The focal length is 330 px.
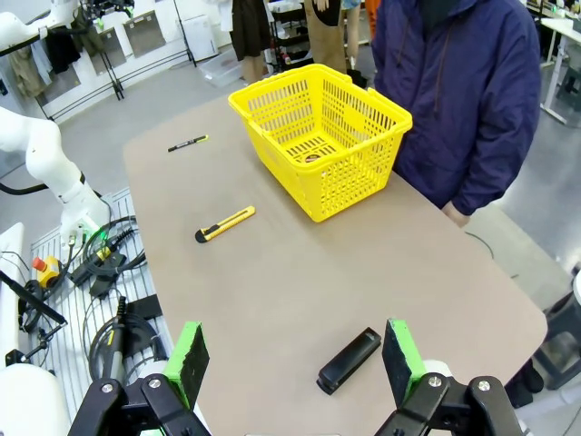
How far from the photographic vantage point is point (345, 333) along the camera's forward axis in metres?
0.53

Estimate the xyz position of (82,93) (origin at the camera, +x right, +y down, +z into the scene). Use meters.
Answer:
(-2.680, -1.710, 3.402)

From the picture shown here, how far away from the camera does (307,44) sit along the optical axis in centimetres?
301.3

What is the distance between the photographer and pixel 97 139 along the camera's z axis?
2.92 m

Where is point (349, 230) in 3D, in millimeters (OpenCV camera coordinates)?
(121, 9, 661)

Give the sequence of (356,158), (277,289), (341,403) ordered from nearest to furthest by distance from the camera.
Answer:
(341,403) < (356,158) < (277,289)

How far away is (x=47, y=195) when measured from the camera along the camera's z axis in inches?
99.29

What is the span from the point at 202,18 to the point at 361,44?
1.94 meters

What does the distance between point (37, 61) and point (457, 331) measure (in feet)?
13.83

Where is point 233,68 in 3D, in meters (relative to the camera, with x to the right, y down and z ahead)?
(-0.598, -1.663, 3.181)

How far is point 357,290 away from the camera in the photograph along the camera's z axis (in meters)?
0.58

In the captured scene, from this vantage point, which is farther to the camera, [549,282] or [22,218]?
[22,218]

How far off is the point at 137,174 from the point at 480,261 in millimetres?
915

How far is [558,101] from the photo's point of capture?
2451 millimetres

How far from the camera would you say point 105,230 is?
0.95 m

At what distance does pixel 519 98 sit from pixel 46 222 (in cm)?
309.9

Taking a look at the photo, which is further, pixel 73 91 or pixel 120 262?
pixel 73 91

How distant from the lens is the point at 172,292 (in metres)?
0.63

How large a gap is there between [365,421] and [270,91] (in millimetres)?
713

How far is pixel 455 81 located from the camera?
0.55 metres

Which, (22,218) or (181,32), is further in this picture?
(181,32)

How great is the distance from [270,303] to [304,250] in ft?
0.42

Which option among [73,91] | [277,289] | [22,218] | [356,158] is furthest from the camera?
[73,91]
